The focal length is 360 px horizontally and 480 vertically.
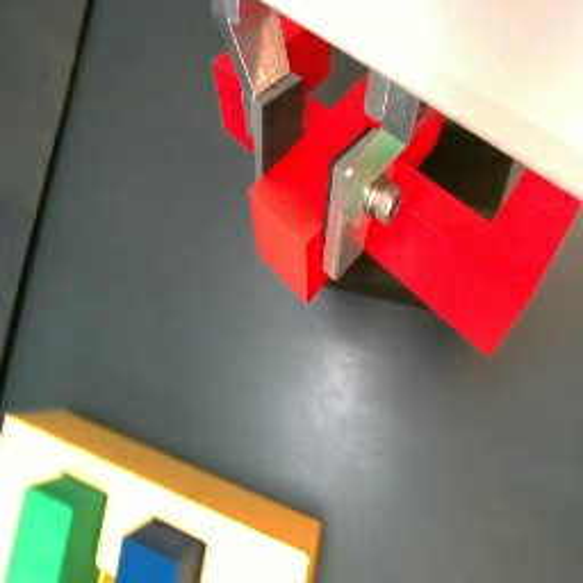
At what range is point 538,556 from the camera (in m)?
0.214

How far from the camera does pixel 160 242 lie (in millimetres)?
309

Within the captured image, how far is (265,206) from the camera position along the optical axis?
0.482 feet

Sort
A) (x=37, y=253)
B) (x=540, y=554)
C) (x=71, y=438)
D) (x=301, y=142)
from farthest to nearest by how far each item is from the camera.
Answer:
(x=37, y=253), (x=71, y=438), (x=540, y=554), (x=301, y=142)

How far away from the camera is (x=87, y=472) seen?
0.237 meters

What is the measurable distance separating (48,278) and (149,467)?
0.186 meters

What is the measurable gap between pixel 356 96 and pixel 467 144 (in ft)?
0.316

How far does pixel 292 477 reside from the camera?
10.09 inches

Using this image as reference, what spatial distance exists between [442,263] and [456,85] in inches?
3.26

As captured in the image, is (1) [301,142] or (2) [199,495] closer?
(1) [301,142]

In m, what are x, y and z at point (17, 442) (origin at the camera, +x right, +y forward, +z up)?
(-0.192, 0.253, -0.080)

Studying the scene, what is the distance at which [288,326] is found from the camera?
272 millimetres

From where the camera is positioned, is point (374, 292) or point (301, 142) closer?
point (301, 142)

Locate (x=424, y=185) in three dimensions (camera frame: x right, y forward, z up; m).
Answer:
(0.058, 0.147, 0.034)

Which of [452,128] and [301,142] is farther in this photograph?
[452,128]

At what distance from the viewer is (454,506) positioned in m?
0.229

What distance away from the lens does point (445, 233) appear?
0.136 m

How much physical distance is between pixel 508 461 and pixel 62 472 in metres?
0.295

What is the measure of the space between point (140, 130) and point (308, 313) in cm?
20.6

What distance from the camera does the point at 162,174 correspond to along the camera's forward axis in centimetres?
31.8

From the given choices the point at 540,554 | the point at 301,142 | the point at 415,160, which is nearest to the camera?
the point at 301,142

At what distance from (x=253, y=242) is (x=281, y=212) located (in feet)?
0.474

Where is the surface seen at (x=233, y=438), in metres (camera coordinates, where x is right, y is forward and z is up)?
(-0.039, 0.271, -0.082)
